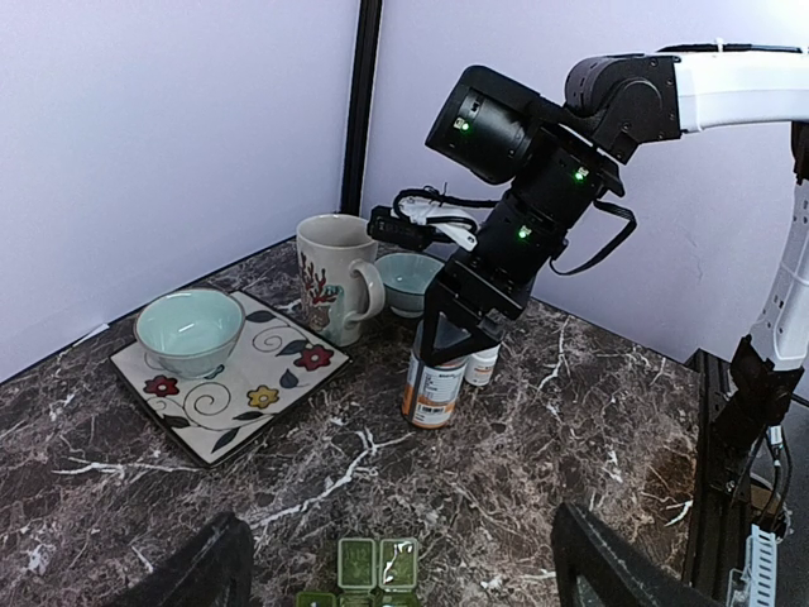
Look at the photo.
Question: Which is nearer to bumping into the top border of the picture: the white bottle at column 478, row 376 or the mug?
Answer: The mug

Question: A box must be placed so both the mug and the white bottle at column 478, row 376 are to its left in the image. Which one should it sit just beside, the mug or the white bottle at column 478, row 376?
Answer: The white bottle

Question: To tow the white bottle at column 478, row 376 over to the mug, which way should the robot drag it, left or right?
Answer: Left

